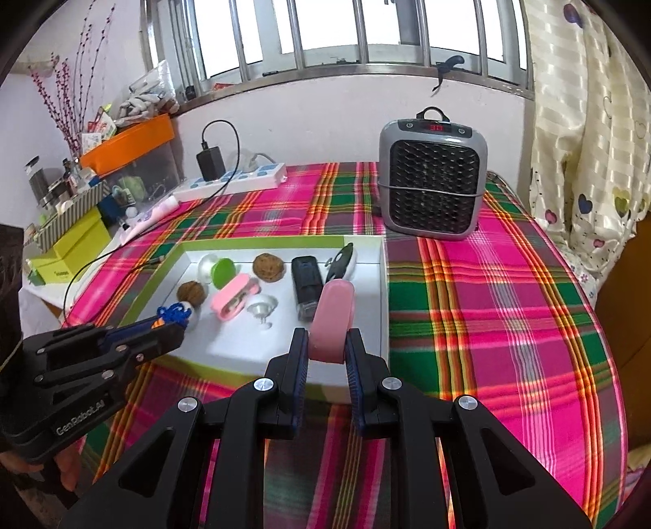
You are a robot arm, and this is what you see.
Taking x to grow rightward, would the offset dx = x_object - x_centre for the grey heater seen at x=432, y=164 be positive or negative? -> Positive.
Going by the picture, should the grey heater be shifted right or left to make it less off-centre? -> Left.
